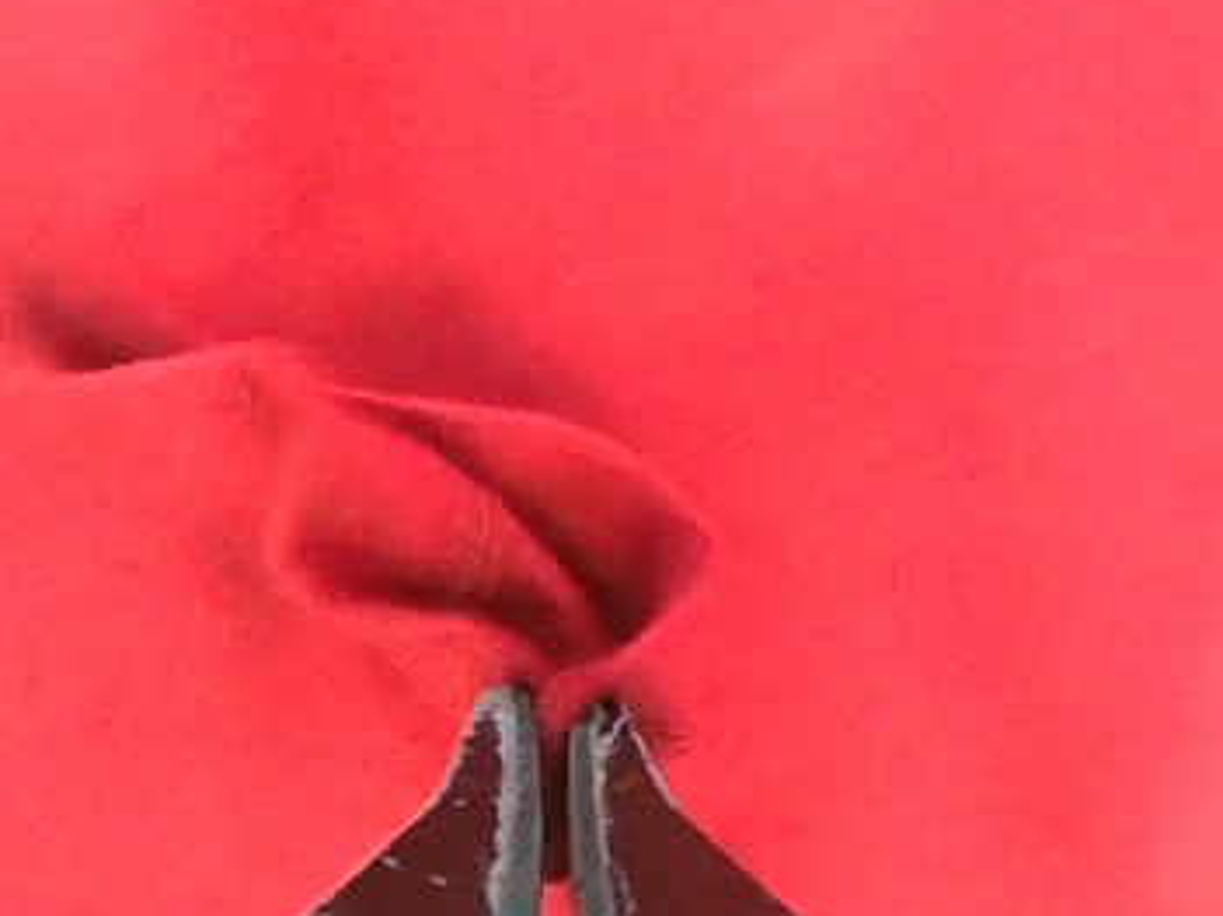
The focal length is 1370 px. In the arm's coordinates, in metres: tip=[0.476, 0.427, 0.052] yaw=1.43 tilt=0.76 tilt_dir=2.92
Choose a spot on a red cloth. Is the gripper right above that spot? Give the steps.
Red cloth: pixel (493, 520)
Going straight down, the gripper lands at: (545, 686)
Gap right in the picture ~ -0.006 m
Gap up in the picture ~ 0.021 m
Picture right, in the arm's axes = (cos(yaw), sin(yaw)) = (cos(1.43), sin(1.43)) = (0.140, 0.990)
Picture up, in the arm's axes = (-sin(yaw), cos(yaw)) = (-0.990, 0.140)
Move = gap right * picture right + gap up * picture up = -0.006 * (0.140, 0.990) + 0.021 * (-0.990, 0.140) = (-0.022, -0.003) m
New position = tip + move = (0.476, 0.427) + (-0.022, -0.003) = (0.454, 0.424) m
Distance to move = sqrt((-0.022)**2 + (-0.003)**2) = 0.022 m
Lined up (within 0.02 m)? 0.022 >= 0.02, so no
